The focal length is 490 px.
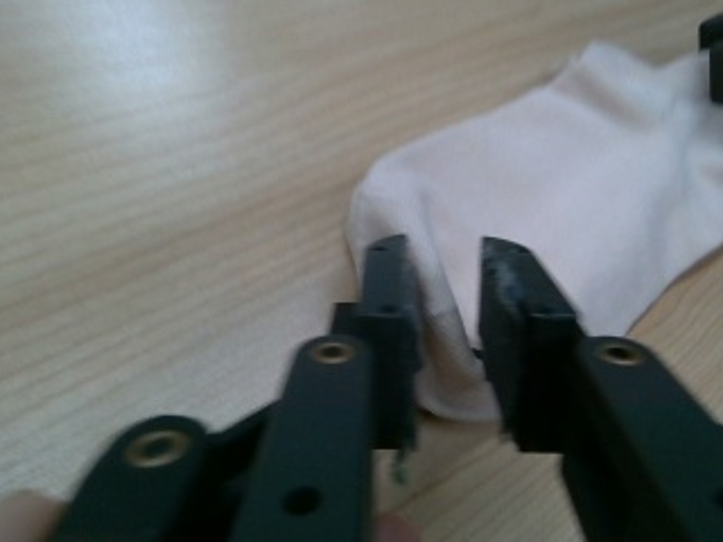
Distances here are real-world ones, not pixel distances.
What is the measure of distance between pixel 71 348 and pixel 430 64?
0.511 ft

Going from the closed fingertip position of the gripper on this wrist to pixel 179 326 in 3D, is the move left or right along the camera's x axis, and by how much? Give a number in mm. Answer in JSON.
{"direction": "left", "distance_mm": 60}

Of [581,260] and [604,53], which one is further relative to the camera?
[604,53]

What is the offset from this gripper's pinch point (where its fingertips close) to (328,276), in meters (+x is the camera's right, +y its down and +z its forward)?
(-0.026, -0.006, 0.018)

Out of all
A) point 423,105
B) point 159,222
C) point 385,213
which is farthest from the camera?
point 423,105

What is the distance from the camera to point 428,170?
4.91 inches

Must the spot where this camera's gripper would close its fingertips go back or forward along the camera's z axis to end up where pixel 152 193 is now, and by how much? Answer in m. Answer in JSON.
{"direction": "forward", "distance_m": 0.024}

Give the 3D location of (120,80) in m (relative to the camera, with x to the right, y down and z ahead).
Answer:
(-0.075, -0.059, 0.157)

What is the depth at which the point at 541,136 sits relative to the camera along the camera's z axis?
148mm

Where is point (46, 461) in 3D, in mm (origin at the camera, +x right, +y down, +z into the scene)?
(-61, 37, 98)

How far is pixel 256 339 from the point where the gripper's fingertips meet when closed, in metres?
0.044

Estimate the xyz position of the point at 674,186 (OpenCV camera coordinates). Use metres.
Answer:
(0.104, -0.028, 0.155)

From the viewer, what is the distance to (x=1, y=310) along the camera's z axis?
0.113 metres

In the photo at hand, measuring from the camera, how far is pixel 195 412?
4.22 inches

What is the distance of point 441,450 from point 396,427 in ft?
0.138

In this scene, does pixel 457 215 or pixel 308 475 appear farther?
pixel 457 215

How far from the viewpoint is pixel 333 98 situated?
0.557 feet

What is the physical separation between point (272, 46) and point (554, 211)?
0.384ft

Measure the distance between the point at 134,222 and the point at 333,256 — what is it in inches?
2.03

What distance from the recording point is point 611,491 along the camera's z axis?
0.059 m

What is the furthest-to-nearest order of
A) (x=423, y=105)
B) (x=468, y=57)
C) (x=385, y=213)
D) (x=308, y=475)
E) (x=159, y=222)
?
(x=468, y=57) > (x=423, y=105) > (x=159, y=222) > (x=385, y=213) > (x=308, y=475)

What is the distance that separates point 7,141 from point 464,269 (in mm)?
126

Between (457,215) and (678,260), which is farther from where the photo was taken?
(678,260)

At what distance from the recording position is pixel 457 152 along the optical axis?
13.2cm

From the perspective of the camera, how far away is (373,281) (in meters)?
0.081

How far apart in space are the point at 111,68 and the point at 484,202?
0.124m

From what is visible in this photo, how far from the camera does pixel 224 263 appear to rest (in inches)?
5.04
